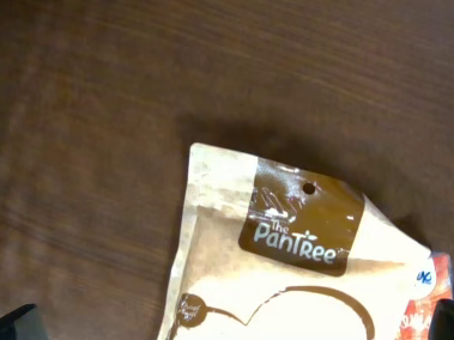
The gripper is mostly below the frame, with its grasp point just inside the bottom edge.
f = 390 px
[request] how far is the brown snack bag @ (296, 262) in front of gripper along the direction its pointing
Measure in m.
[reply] 0.129 meters.
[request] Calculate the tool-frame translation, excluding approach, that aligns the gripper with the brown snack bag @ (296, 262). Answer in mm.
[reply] 36 millimeters to the right; 79 millimeters down.
